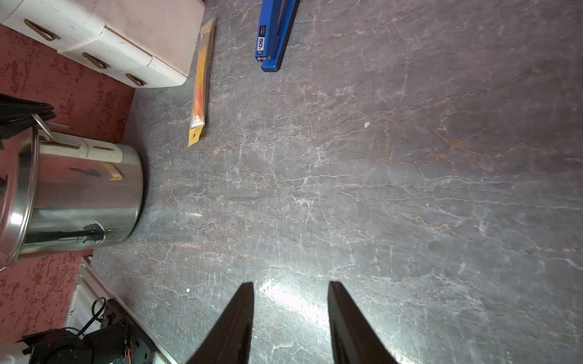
The distance from the camera to the surface at (x=508, y=207) comes out to 19.1cm.
The surface at (x=503, y=71) lies at roughly 20.4cm from the camera.
The surface at (x=509, y=138) is at a depth of 19.6cm.
The distance separating the surface at (x=498, y=325) and the surface at (x=508, y=207) is roughly 10.0cm.
By my estimate, the surface at (x=359, y=342) is 6.1cm from the camera.
The estimated depth of the surface at (x=377, y=190) from the camera is 24.7cm.
